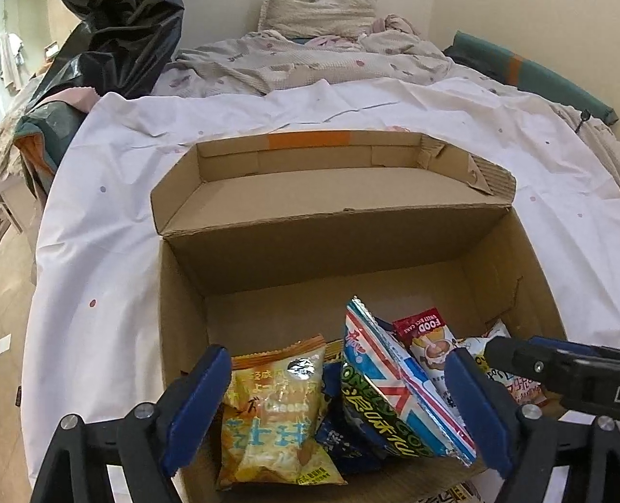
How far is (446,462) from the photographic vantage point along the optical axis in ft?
0.479

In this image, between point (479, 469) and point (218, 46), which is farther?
point (218, 46)

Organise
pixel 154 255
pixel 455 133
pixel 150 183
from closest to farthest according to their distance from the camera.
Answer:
pixel 154 255 < pixel 150 183 < pixel 455 133

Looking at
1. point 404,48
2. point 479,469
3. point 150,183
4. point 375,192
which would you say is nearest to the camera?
point 479,469

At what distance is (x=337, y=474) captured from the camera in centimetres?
13.7

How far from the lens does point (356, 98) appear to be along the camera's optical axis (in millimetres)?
659

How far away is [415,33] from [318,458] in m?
1.659

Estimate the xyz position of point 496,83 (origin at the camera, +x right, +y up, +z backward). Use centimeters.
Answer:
(66.4, 64.0, -80.3)

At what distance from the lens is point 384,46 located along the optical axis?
2.915ft

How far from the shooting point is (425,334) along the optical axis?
0.218 meters

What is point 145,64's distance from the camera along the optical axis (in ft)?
1.594

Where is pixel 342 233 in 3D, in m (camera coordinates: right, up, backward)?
(0.023, 0.013, -0.212)

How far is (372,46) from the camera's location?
2.945 ft

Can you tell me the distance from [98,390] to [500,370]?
1.109 feet

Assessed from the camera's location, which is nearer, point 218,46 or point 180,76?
point 180,76

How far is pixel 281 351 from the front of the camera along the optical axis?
0.178 meters

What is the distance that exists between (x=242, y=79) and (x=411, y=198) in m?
0.727

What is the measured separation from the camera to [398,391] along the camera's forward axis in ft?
0.438

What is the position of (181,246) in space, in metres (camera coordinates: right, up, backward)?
(-0.085, 0.004, -0.184)

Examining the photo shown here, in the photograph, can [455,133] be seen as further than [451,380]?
Yes

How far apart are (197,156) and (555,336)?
0.399 meters

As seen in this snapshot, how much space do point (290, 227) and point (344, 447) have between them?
0.510 ft

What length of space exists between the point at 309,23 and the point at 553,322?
1.490 m
